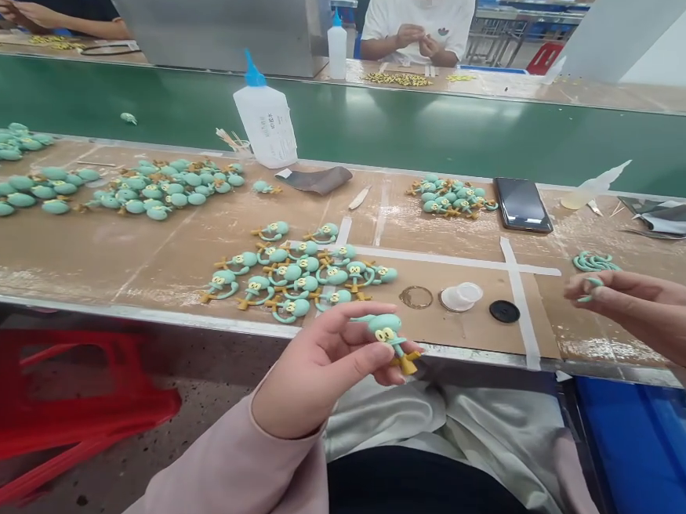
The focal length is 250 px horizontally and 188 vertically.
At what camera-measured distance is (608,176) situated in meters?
0.348

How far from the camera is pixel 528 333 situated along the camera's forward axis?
28.4 centimetres

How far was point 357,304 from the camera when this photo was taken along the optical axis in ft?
0.632

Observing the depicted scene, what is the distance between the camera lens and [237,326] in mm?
305

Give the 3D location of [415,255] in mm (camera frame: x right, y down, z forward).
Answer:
(105, -3, 348)

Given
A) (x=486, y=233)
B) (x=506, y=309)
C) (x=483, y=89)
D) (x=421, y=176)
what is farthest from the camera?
(x=483, y=89)

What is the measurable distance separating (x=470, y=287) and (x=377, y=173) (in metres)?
0.345

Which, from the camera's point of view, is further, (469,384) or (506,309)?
(469,384)

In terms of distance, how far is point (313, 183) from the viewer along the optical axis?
0.443 meters

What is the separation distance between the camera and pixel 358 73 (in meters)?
0.856

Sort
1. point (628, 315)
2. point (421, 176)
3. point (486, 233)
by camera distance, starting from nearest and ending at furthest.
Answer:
point (628, 315), point (486, 233), point (421, 176)

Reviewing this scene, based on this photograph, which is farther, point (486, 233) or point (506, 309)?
point (486, 233)

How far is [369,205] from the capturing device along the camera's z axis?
418 mm

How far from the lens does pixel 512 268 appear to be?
335 millimetres

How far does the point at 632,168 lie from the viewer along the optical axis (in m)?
1.328

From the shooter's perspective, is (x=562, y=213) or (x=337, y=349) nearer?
(x=337, y=349)

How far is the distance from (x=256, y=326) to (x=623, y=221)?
63.0cm

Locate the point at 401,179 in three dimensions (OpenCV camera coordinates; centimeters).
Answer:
(11.5, -20.3, 46.8)

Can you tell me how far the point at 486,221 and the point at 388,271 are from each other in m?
0.228

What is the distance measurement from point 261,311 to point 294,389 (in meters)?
0.162

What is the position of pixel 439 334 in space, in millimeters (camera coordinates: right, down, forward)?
(112, 118, 285)

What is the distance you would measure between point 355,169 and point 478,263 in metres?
0.337

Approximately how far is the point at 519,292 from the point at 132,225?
574 millimetres
